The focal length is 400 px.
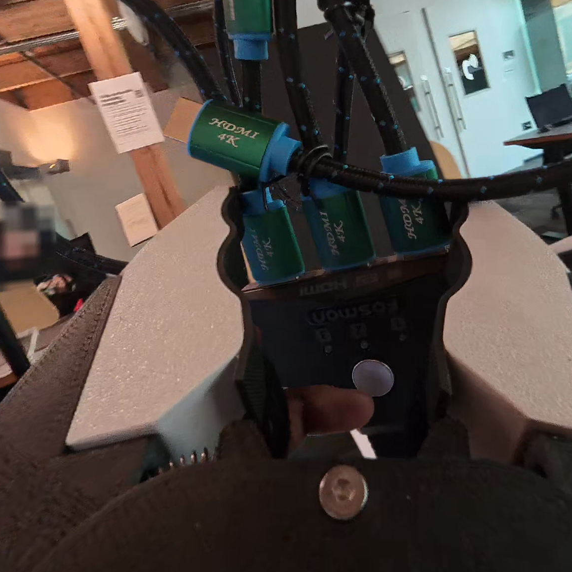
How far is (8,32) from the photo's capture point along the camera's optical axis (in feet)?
13.10

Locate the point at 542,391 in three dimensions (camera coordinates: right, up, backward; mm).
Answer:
(42, -17, -63)

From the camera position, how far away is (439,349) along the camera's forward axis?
0.236 ft

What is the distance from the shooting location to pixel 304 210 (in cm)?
13.1

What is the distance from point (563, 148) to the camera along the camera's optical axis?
2.17 metres

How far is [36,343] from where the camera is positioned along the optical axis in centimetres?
197.2

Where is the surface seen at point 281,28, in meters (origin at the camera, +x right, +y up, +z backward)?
(-0.001, 0.077, -0.109)

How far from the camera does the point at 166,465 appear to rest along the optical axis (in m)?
0.07

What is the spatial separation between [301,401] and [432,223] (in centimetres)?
7.6

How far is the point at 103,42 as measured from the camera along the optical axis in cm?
237.7

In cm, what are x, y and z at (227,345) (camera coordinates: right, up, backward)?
(-0.9, -1.0, -7.8)

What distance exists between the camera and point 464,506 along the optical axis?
0.05m

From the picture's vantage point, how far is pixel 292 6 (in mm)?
106
